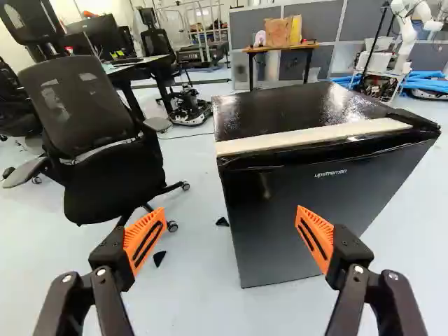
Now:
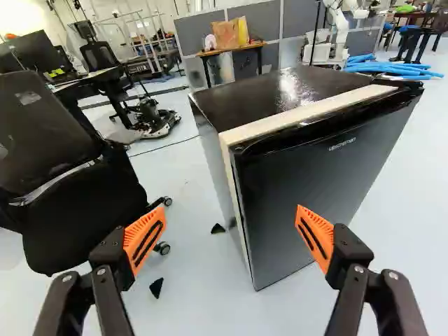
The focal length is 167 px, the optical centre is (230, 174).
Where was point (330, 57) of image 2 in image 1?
[388, 68]
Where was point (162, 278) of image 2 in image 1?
[165, 251]
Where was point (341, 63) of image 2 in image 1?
[400, 77]
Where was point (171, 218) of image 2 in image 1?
[185, 202]
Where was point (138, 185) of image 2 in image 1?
[160, 169]
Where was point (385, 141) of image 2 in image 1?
[390, 178]
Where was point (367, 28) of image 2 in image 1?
[437, 41]
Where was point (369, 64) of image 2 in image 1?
[434, 82]
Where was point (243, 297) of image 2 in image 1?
[229, 290]
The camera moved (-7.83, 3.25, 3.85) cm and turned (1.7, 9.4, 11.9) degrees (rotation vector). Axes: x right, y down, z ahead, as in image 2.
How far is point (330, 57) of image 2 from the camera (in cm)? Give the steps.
Same point in image 1: (388, 68)
Lens distortion: too large to triangulate
Estimated depth ~ 230.2 cm
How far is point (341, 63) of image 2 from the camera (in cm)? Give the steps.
Same point in image 1: (400, 77)
Lens distortion: too large to triangulate
Estimated depth ~ 217.3 cm
